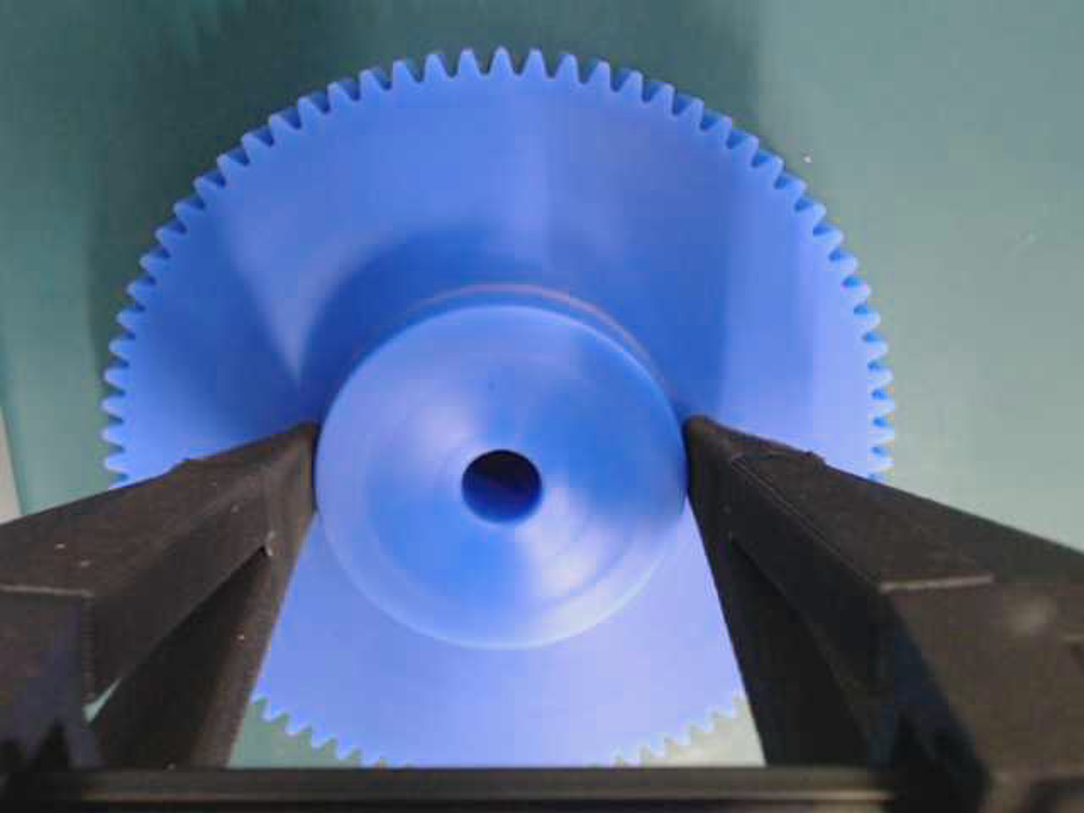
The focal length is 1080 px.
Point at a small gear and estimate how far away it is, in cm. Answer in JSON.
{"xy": [500, 493], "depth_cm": 17.4}
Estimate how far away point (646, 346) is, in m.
0.17
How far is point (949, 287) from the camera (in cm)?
18.9
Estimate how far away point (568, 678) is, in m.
0.20
